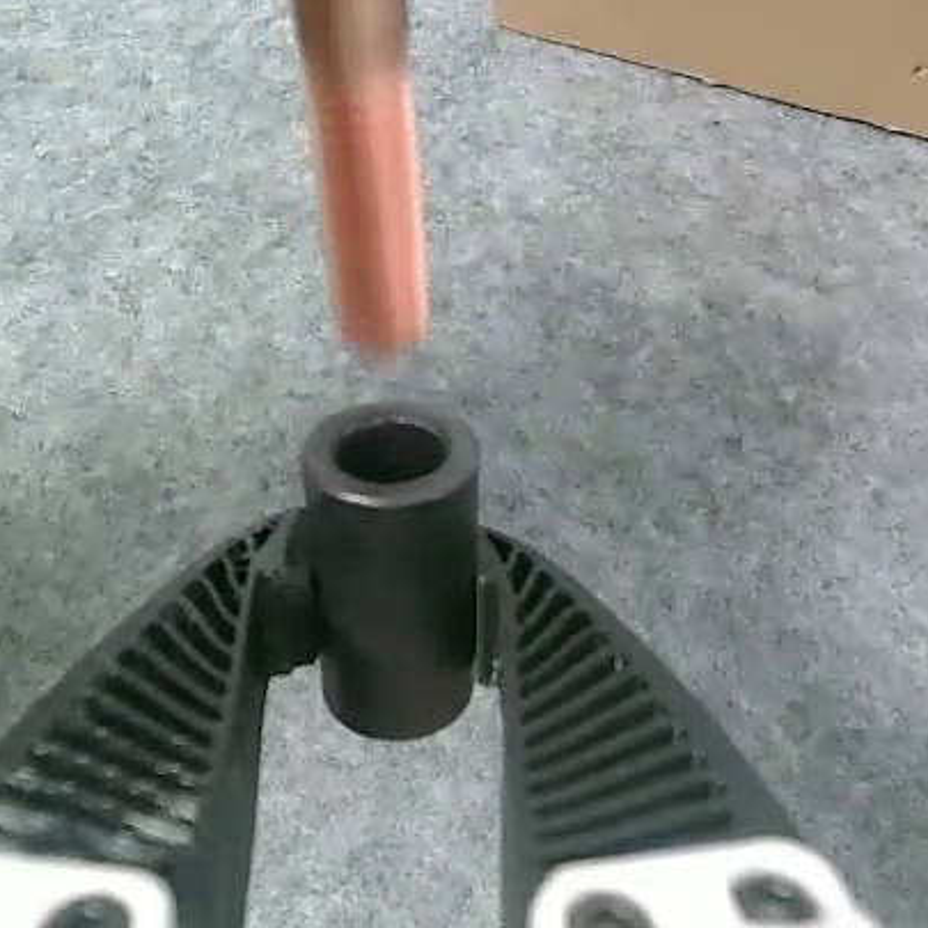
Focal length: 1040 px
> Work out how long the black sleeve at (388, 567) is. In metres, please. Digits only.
0.042
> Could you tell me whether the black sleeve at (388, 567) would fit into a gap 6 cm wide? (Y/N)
Y
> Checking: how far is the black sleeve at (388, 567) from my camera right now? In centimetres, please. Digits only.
11.5
